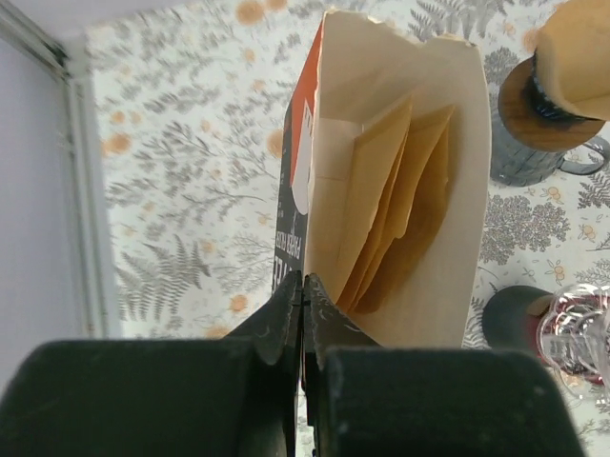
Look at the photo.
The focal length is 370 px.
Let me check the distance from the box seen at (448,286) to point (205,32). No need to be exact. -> 515 millimetres
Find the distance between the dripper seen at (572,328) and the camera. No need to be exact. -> 277 millimetres
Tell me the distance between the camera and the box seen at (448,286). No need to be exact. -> 147 millimetres
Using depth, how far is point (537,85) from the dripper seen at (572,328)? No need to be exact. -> 201 millimetres
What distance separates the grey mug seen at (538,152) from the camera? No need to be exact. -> 377 millimetres
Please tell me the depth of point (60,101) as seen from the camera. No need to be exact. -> 543 millimetres
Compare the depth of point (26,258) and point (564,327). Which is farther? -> Point (26,258)
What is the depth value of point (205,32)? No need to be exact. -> 516 millimetres
